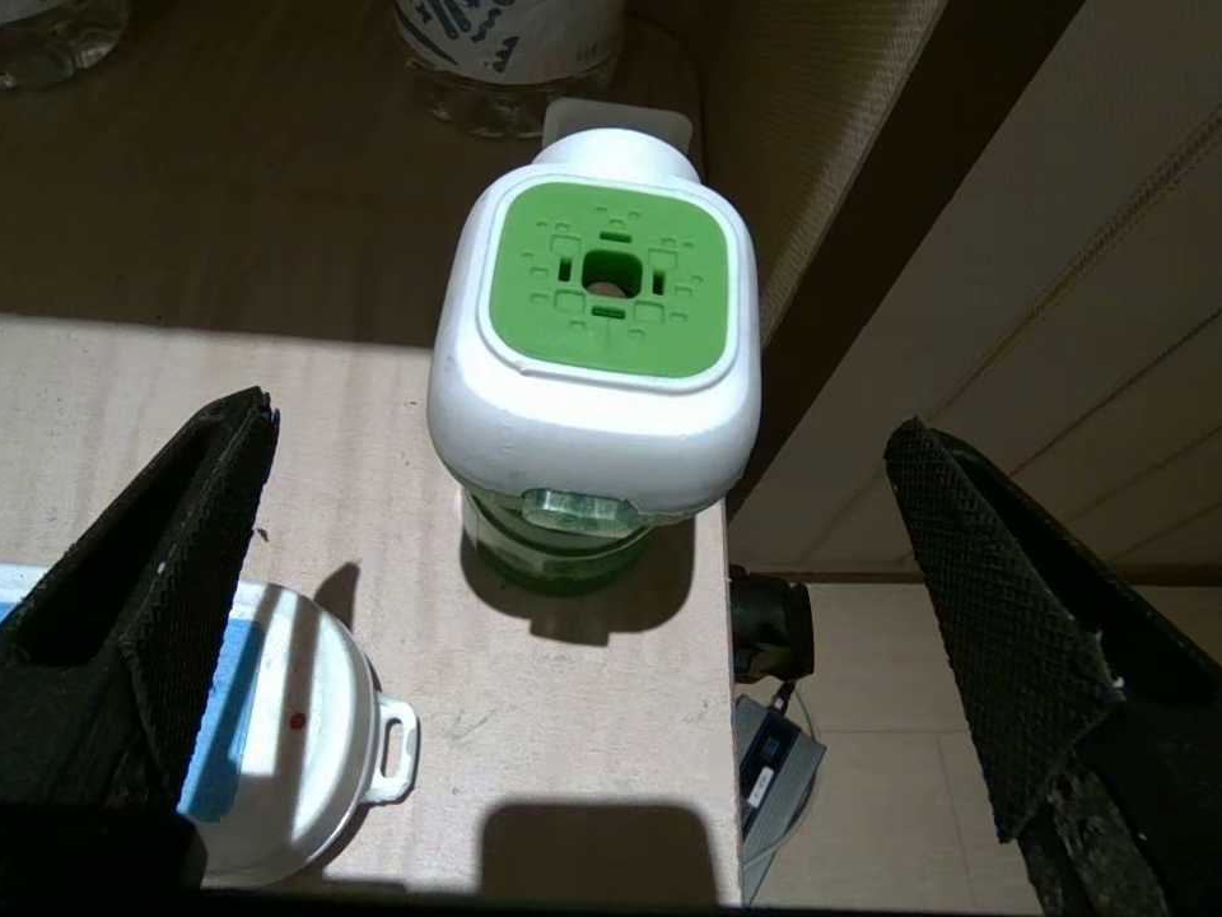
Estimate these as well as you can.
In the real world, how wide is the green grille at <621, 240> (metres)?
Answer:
I'd put it at 0.037m.
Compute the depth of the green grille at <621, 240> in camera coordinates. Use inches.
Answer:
Looks like 5.3in.
